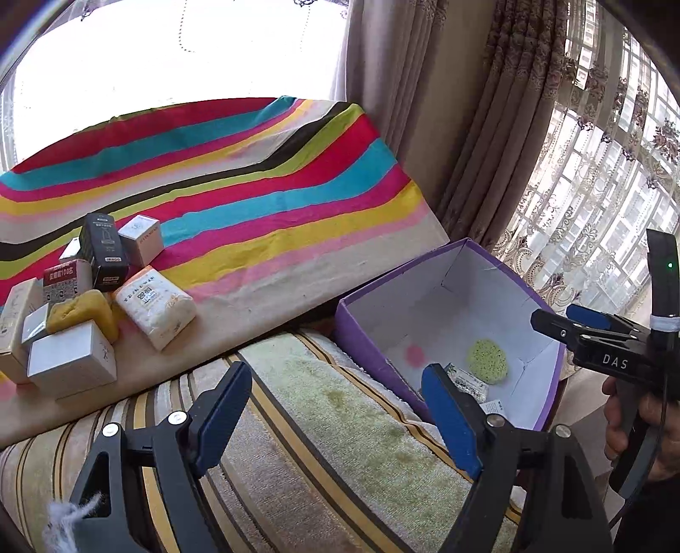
**What distance is the purple box at (366,336) from the camera at? (in m)**
0.230 m

**What's the camera's distance to the striped cloth at (264,200)? (in m)**
0.373 m

**What is the distance between the camera and the surface at (180,134)? (in m)**
0.459 m

**Guess how far the surface at (258,163) is from the lens. (in m)**
0.486 m

